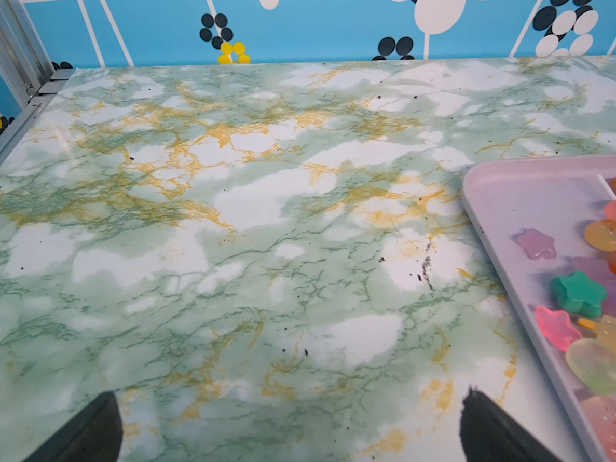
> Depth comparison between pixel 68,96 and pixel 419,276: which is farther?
Pixel 68,96 is further away.
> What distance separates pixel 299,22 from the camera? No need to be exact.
386 mm from the camera.
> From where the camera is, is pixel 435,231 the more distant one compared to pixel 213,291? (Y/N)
Y
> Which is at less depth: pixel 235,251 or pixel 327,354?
Looks like pixel 327,354.
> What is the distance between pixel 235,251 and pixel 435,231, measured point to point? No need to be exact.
Close to 133 mm.
